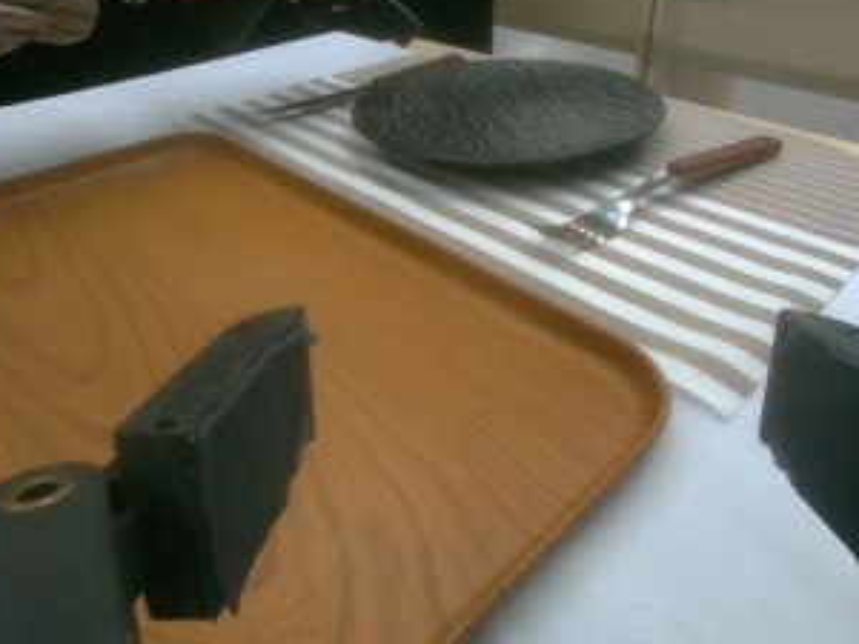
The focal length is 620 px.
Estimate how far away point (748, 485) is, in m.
0.20
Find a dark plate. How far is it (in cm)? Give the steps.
Location: (488, 113)
Opposite edges: (353, 113), (662, 113)
Apparent size = 662 − 353 = 309 px
Actual size ≈ 20.4 cm
Distance from the camera = focal length × actual size / apparent size = 620 × 20.4 / 309 = 40.9 cm
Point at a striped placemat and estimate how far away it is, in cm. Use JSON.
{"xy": [745, 247], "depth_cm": 30.9}
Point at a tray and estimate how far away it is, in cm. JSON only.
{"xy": [64, 279], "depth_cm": 28.9}
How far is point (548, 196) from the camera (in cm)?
35.5
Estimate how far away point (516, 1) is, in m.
2.05
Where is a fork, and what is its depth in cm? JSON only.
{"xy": [597, 224], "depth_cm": 32.6}
